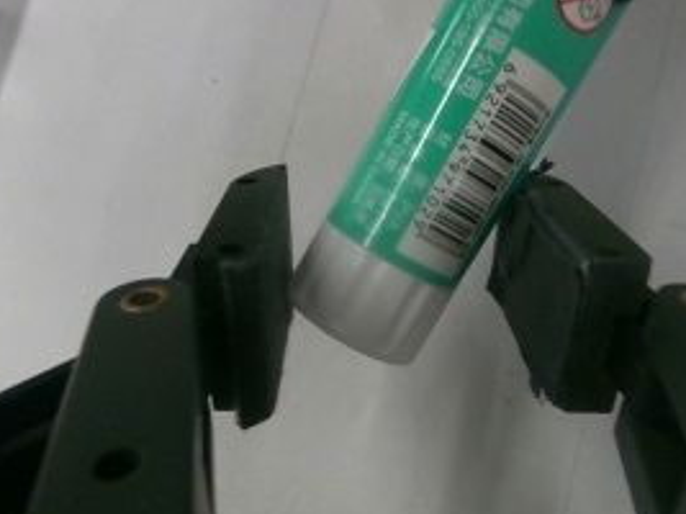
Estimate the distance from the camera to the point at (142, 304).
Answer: 3.0in
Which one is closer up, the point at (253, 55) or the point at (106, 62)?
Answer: the point at (253, 55)
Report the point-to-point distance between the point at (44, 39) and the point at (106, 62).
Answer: 1.6in
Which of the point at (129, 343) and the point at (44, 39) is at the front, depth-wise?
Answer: the point at (129, 343)
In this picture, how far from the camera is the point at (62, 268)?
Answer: 7.6in
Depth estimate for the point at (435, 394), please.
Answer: 5.1in
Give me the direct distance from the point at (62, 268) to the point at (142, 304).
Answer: 5.3in
